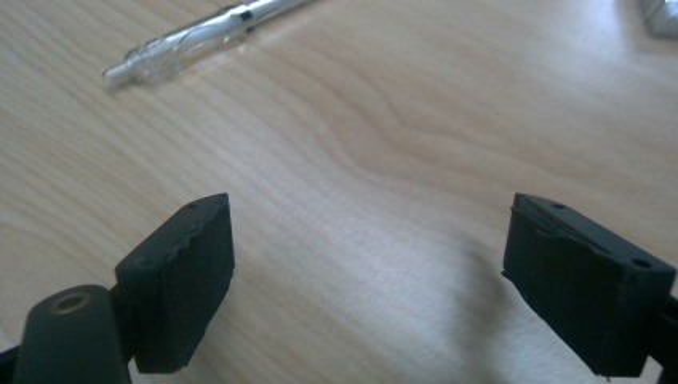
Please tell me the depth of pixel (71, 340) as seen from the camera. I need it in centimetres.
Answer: 5.0 centimetres.
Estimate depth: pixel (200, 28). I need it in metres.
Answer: 0.147 metres.
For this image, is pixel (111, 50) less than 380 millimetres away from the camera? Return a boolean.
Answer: True
